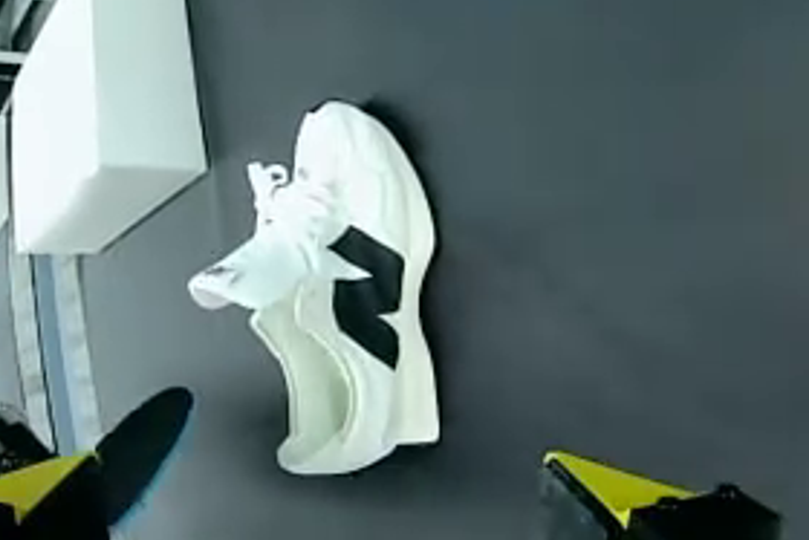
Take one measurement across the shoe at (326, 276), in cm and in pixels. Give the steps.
Actual size ≈ 24.9 cm
Endpoints: (267, 166), (416, 444)
Apparent size = √((416 - 267)² + (444 - 166)²) = 315 px
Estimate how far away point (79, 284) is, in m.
1.04
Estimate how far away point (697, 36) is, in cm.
30.5
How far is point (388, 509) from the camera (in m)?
0.50
